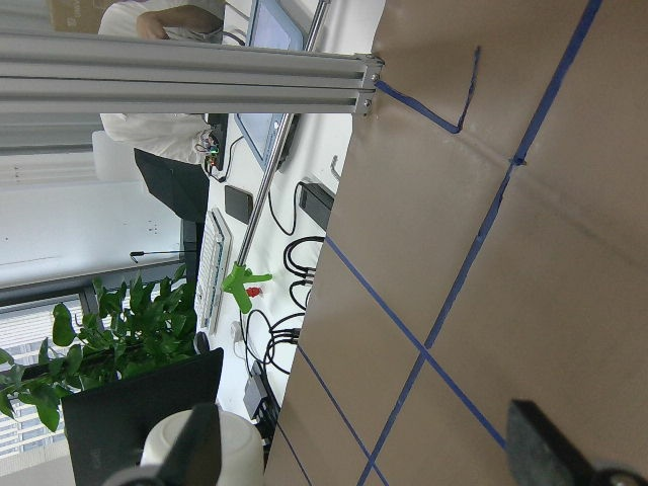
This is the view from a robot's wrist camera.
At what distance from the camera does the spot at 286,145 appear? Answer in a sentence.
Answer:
The spot at 286,145 appears at a camera distance of 0.913 meters.
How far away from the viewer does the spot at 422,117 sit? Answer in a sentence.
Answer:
The distance from the camera to the spot at 422,117 is 0.510 meters.
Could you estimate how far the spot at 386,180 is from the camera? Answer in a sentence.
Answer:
Looking through the camera, the spot at 386,180 is about 0.576 meters away.
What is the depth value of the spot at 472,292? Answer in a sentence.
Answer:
The image puts the spot at 472,292 at a depth of 0.487 meters.
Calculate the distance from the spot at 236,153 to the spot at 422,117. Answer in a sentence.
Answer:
The straight-line distance between the spot at 236,153 and the spot at 422,117 is 0.719 meters.
